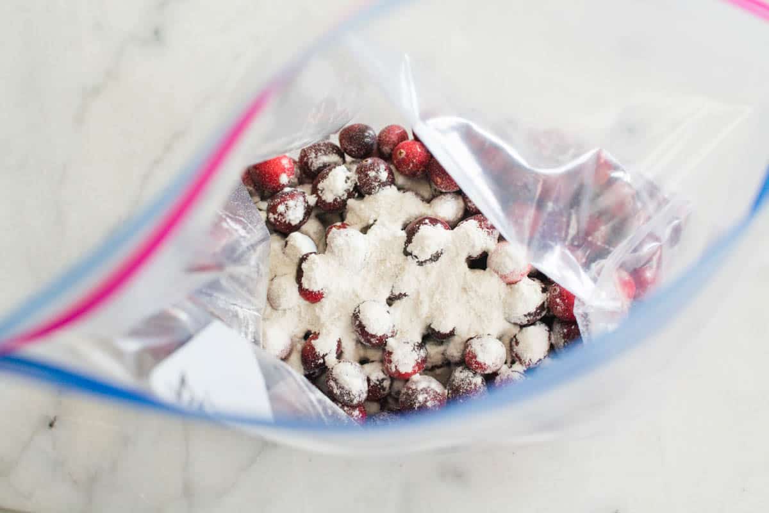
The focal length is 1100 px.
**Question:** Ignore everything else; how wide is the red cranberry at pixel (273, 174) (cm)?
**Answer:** 1.6 cm

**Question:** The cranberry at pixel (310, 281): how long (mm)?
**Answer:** 18 mm

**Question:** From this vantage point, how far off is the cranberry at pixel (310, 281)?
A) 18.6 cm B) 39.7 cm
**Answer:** B)

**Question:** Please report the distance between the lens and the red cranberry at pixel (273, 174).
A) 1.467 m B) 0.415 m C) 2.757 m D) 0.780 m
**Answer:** B)

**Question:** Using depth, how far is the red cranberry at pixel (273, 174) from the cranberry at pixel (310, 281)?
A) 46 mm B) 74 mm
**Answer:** A)

